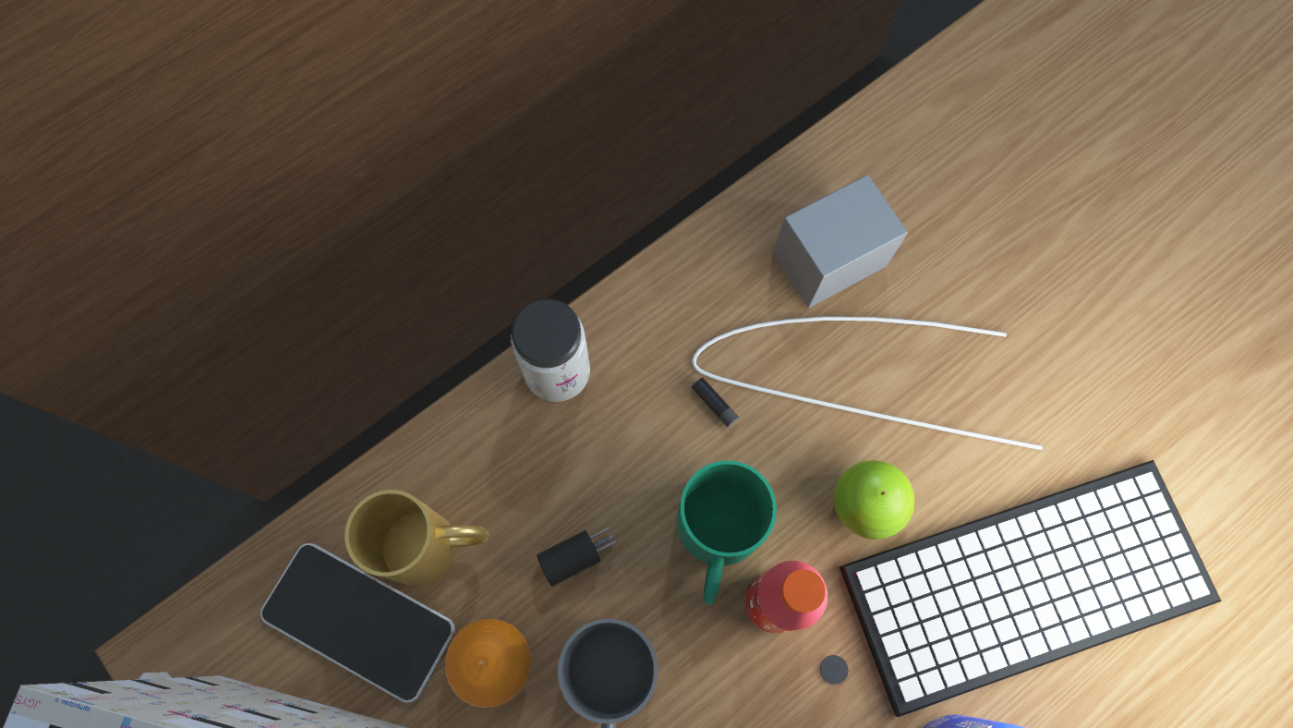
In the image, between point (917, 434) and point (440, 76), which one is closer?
point (917, 434)

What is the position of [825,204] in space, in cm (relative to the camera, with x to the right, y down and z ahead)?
(15.9, -14.2, 86.6)

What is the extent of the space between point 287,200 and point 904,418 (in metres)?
0.728

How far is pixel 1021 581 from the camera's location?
83.7 centimetres

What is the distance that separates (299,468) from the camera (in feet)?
5.851

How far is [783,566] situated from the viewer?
0.735m

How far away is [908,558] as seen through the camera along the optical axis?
840 mm

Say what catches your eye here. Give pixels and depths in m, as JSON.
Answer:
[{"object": "mug", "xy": [724, 517], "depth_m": 0.861}]

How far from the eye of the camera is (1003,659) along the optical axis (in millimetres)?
817

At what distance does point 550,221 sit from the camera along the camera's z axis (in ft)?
5.398

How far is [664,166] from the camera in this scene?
5.858 feet

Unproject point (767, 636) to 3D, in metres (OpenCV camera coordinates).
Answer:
(0.104, 0.234, 0.837)

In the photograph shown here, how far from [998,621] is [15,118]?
916 millimetres

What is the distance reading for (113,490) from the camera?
5.928 ft

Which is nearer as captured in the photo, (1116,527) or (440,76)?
(1116,527)

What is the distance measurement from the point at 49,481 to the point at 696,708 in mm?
1523

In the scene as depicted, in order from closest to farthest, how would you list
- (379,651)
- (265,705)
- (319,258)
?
(265,705)
(379,651)
(319,258)

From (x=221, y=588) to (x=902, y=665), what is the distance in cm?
58.8
